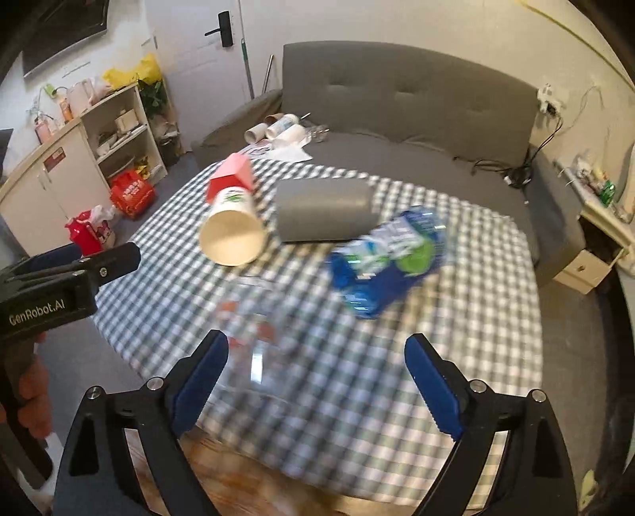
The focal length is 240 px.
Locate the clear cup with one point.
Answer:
(254, 337)

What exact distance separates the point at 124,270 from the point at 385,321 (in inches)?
8.27

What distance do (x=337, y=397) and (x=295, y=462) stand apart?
6.5 centimetres

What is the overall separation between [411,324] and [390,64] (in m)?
1.04

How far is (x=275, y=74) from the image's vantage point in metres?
0.99

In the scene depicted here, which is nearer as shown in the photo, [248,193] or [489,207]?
[248,193]

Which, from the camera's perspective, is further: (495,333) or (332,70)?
(332,70)

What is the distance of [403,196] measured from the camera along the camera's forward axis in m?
0.33

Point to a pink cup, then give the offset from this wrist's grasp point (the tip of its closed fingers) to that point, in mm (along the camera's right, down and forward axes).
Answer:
(232, 175), offset (-111, -154, 157)

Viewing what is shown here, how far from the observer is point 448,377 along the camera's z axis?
0.238 ft

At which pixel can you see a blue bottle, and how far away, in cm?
(386, 262), 17.9 cm

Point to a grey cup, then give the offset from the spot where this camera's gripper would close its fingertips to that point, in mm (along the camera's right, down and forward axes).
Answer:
(323, 212), offset (4, -90, 110)

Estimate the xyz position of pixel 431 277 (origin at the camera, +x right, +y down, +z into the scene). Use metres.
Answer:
(0.123, 0.012, 0.243)

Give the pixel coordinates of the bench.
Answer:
(423, 155)

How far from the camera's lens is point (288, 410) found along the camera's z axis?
0.17 metres

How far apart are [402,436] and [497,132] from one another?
108.4 cm

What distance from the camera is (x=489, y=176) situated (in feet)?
2.44

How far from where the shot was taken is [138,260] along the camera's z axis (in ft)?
0.40

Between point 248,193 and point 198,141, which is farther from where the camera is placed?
point 198,141

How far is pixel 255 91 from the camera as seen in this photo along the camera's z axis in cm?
108.9

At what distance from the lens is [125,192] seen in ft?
3.60

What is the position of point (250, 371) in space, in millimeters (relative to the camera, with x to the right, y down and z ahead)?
(-58, 90, 193)

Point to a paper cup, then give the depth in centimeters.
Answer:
(234, 228), 24.9 centimeters
